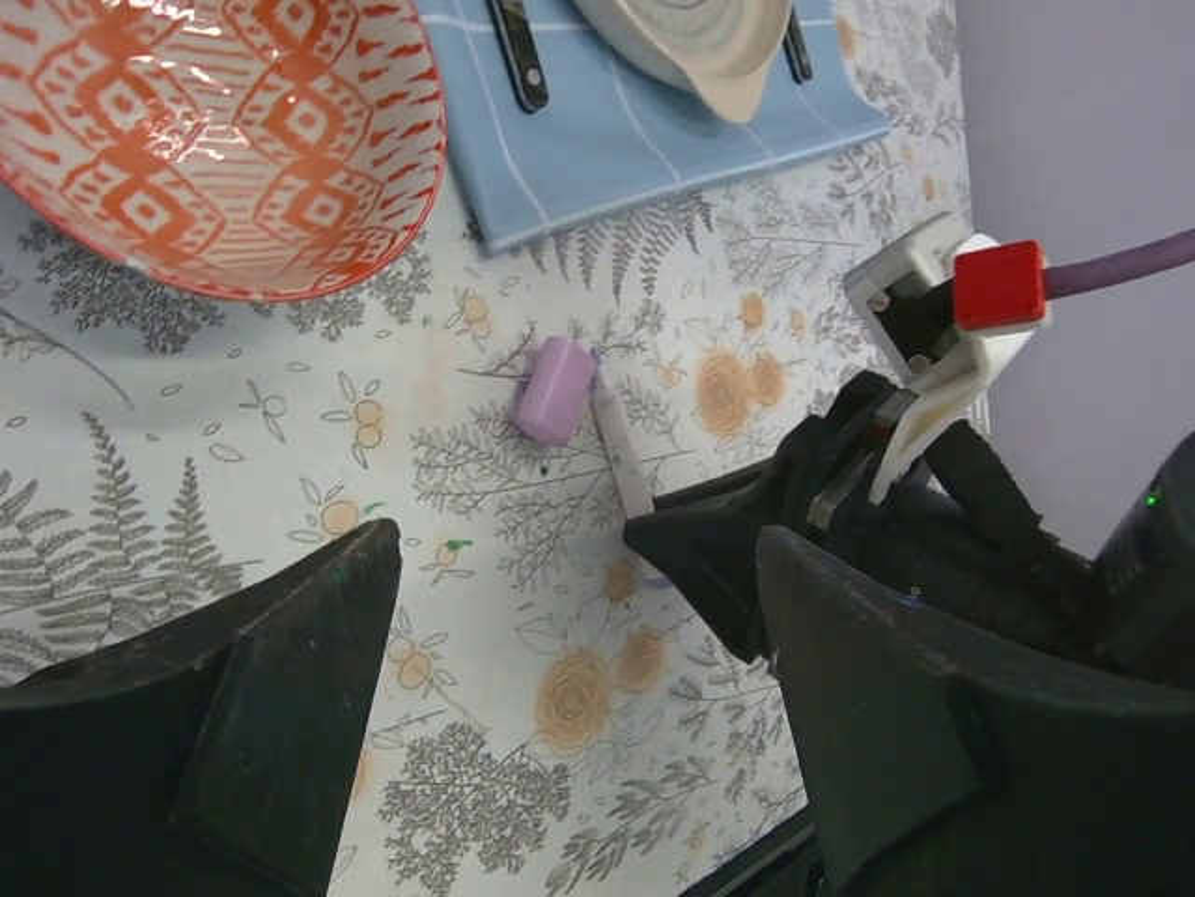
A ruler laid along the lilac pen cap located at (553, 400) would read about 4.2 centimeters.
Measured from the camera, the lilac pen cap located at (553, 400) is 28.1 centimeters away.
